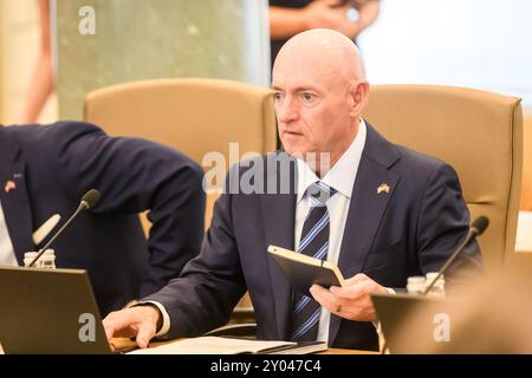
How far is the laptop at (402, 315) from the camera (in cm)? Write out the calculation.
Edge pixels: (378, 323), (449, 323)
Physical span parallel to the image plane ≈ 11.1 cm
Span in pixels = 449 - 378 = 71 px
Focal length ≈ 2000 px
Depth = focal length × physical span / span in pixels = 2000 × 11.1 / 71 = 312.7 cm
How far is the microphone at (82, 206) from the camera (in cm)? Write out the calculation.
Edge pixels: (26, 265), (100, 192)
Physical span parallel to the image plane ≈ 22.2 cm
Span in pixels = √((100 - 26)² + (265 - 192)²) = 104 px
Depth = focal length × physical span / span in pixels = 2000 × 22.2 / 104 = 426.9 cm
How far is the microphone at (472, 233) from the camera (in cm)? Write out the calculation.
Edge pixels: (487, 216), (422, 294)
Physical span parallel to the image plane ≈ 17.9 cm
Span in pixels = √((487 - 422)² + (294 - 216)²) = 102 px
Depth = focal length × physical span / span in pixels = 2000 × 17.9 / 102 = 351.0 cm
